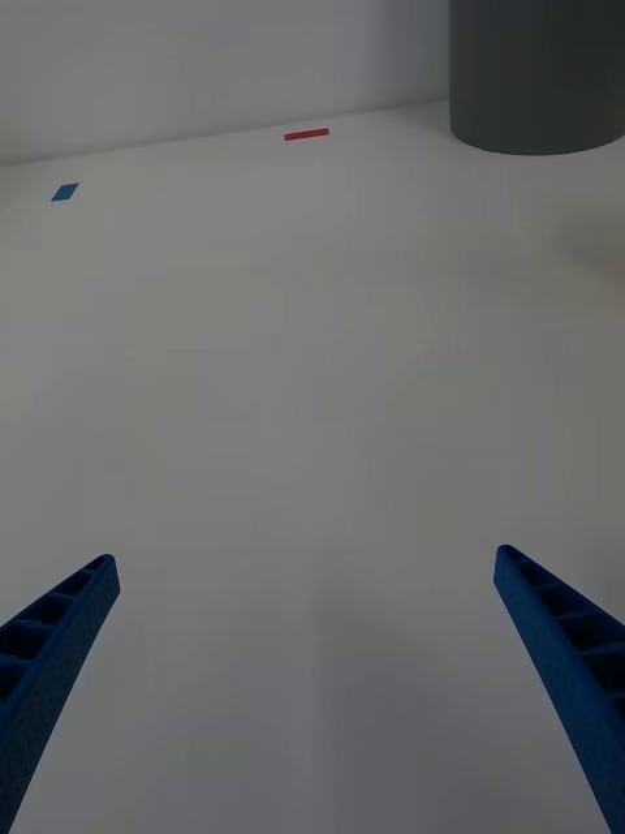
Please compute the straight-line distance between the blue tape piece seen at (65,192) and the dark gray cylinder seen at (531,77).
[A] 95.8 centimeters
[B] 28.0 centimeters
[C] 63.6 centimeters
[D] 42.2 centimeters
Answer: D
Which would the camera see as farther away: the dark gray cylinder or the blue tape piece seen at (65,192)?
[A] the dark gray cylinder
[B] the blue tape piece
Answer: B
